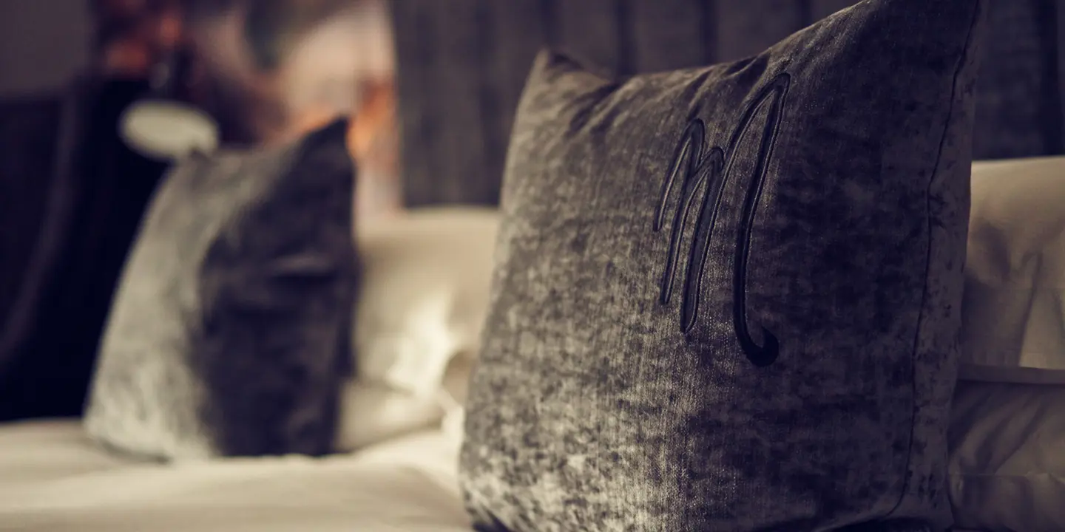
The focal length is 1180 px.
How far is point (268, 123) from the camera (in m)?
2.429
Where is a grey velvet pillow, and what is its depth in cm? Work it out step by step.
Position in the image: (234, 309)
Edge pixels: (167, 456), (333, 123)
Apparent size = √((333 − 167)² + (456 − 123)²) = 372 px
Physical size ≈ 46.1 cm
Depth = focal length × physical size ÷ apparent size = 1180 × 46.1 ÷ 372 = 146.2 cm
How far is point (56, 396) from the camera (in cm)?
184.7
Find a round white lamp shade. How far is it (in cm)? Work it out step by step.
Position in the image: (167, 128)
Edge pixels: (120, 123), (217, 134)
Apparent size = √((217 − 120)² + (134 − 123)²) = 98 px
Physical size ≈ 17.3 cm
Depth = focal length × physical size ÷ apparent size = 1180 × 17.3 ÷ 98 = 208.3 cm
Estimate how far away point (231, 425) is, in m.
1.410
